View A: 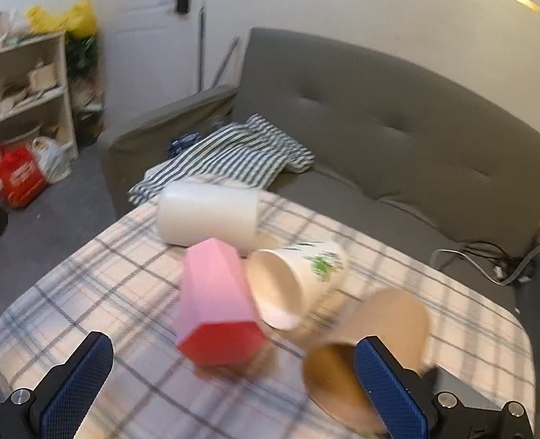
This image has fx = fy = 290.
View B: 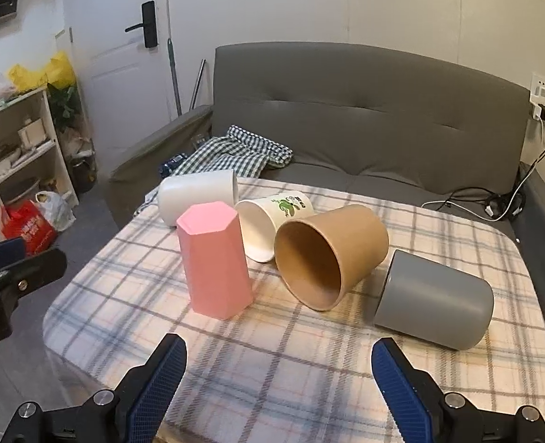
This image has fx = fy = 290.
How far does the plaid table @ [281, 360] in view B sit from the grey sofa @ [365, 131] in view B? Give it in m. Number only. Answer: 0.845
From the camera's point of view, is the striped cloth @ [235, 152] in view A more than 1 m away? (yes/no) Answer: no
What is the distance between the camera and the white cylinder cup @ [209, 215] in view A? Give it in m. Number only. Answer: 0.269
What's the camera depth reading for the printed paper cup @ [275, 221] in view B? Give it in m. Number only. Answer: 0.291
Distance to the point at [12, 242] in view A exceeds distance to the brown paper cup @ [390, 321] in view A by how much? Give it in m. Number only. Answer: 0.694
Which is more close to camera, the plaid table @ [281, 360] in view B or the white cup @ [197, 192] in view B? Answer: plaid table
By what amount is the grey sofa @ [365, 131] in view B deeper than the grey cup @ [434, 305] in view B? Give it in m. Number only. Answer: 0.699
